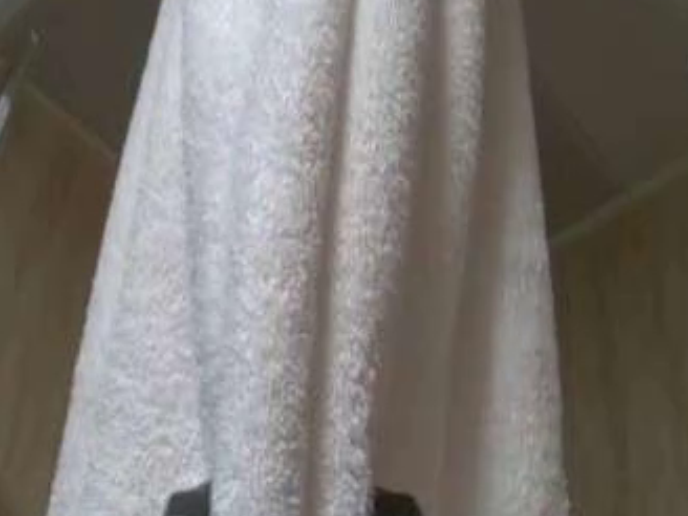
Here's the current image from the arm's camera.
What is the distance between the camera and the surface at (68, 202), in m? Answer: 1.036 m
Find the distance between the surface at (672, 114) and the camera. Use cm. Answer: 97.0 cm
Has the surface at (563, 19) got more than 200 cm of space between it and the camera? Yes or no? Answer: No
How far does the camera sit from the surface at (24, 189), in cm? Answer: 99.2 cm
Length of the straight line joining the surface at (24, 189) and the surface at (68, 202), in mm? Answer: 69 mm
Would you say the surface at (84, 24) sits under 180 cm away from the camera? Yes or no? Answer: Yes
